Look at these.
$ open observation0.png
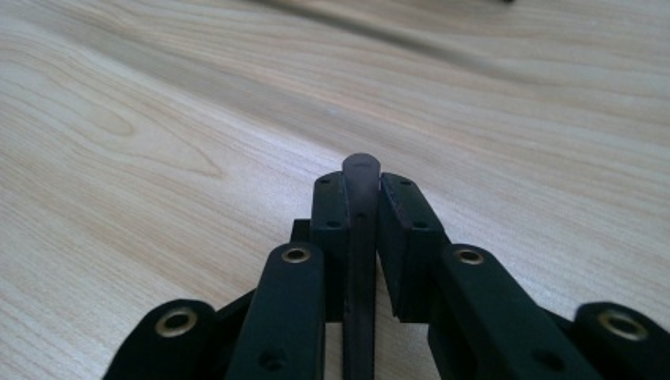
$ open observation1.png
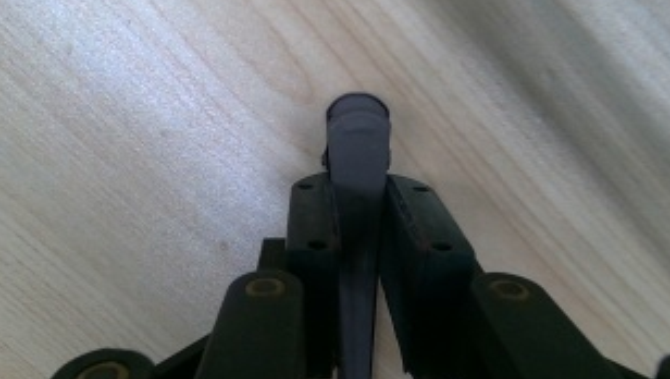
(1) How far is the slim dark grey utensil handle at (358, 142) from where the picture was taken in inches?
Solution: 3.3
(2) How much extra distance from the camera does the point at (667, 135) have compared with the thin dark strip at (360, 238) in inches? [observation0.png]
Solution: 1.6
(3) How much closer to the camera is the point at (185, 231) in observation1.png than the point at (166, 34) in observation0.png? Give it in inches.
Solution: 2.8
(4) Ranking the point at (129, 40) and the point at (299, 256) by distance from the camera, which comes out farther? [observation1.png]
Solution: point at (129, 40)
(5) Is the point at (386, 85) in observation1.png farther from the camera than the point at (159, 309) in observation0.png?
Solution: Yes
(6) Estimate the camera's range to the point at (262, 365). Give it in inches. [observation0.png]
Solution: 1.9
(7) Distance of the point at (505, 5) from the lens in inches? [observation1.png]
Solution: 3.9
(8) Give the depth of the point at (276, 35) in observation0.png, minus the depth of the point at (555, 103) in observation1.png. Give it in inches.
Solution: 2.9
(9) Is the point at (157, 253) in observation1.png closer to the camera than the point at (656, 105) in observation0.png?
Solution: Yes
